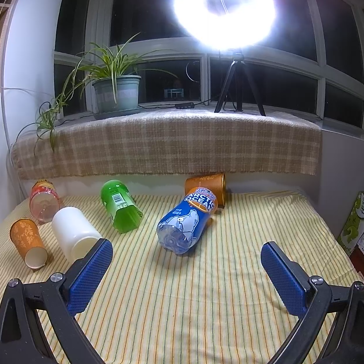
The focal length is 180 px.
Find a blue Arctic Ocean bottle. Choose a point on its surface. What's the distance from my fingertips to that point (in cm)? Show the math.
Where the fingertips would meet: pixel (186, 236), depth ≈ 12.9 cm
Blue Arctic Ocean bottle: pixel (186, 222), depth ≈ 25.4 cm
Forward = object depth − fingertip depth = 25.4 − 12.9 = 12.5 cm
Right of the fingertips ≈ 0.2 cm
Down from the fingertips ≈ 1.3 cm
Straight-line distance = √(forward² + right² + down²) = √(12.5² + 0.2² + 1.3²) = 12.6 cm
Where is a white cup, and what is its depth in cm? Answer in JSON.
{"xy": [75, 233], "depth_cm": 21.1}
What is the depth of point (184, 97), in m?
1.026
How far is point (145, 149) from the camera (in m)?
0.371
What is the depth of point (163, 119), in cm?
34.5
